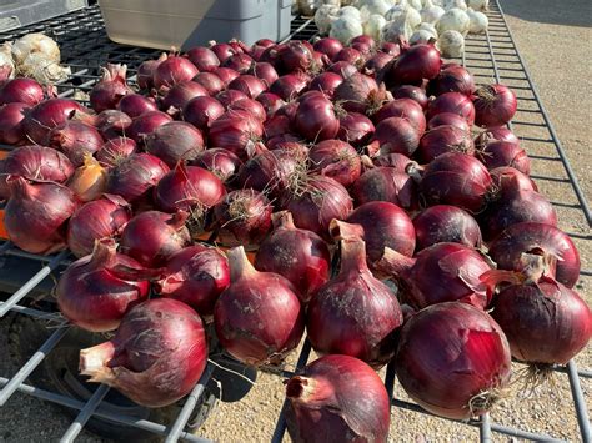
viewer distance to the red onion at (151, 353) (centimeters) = 60
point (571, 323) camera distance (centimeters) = 63
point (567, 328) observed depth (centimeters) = 63
